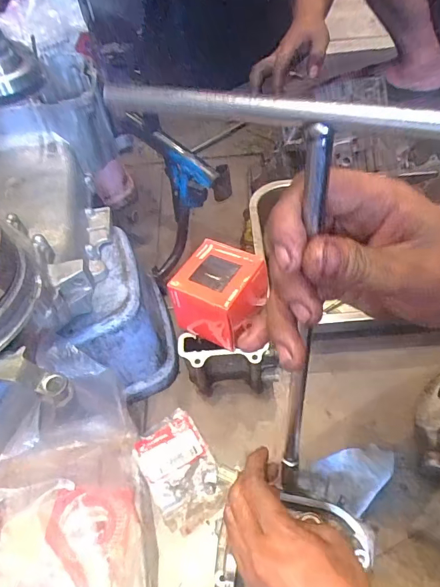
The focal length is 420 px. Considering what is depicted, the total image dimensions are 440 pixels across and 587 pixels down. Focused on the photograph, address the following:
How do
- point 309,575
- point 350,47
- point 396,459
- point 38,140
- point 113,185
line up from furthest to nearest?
point 350,47 > point 113,185 > point 38,140 > point 396,459 > point 309,575

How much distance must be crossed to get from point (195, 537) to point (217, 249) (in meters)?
0.298

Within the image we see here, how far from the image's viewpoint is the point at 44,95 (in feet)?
1.742

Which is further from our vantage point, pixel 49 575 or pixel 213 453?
pixel 213 453

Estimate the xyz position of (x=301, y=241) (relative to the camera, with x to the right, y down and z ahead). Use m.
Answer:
(0.034, -0.021, 0.174)

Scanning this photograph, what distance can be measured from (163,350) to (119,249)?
0.135 m

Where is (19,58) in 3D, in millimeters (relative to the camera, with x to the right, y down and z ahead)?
(-263, -309, 552)

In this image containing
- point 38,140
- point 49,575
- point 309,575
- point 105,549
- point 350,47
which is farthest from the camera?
point 350,47

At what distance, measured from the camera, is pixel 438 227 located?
0.614ft

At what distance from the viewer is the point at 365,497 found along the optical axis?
41.8 centimetres

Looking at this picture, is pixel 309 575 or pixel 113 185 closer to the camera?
pixel 309 575

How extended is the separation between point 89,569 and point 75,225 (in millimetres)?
349

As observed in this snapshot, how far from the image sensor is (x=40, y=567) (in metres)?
0.332

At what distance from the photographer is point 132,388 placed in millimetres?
511

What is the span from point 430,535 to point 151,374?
0.338m

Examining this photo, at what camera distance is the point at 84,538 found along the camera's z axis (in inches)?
16.26

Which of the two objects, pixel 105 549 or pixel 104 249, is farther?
pixel 104 249

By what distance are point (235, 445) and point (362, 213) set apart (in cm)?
36.8

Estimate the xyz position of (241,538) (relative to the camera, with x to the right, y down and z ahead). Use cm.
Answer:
(1.4, 16.8, 28.8)

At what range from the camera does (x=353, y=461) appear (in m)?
0.436

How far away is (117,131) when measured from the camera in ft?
1.998

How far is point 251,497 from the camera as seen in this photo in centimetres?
29.8

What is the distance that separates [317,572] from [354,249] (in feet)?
0.690
